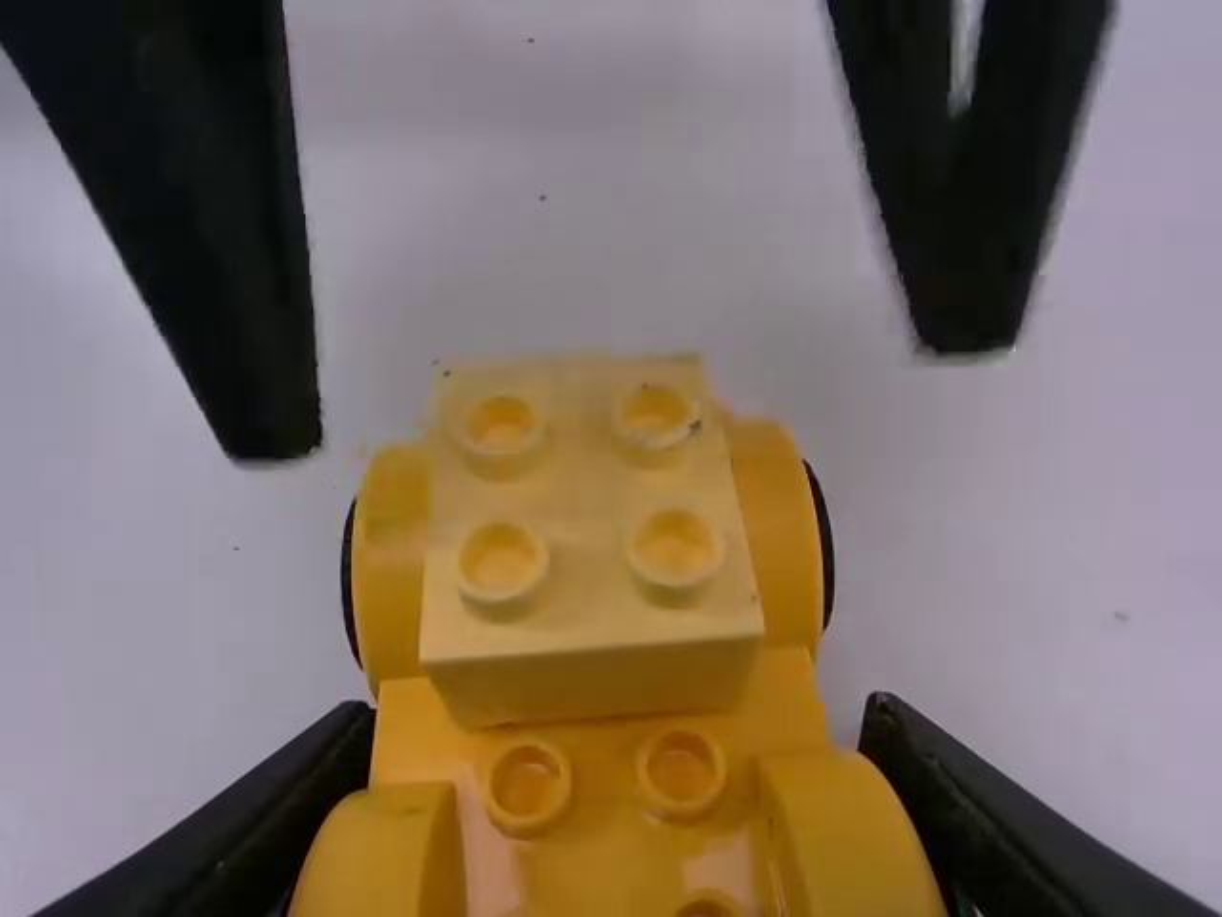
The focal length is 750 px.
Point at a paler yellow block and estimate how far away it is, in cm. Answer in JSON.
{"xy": [592, 591], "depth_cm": 7.3}
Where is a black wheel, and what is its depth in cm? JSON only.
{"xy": [816, 491], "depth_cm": 9.6}
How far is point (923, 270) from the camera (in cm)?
7.3
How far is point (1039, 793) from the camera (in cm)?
9.7
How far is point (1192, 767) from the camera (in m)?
0.098
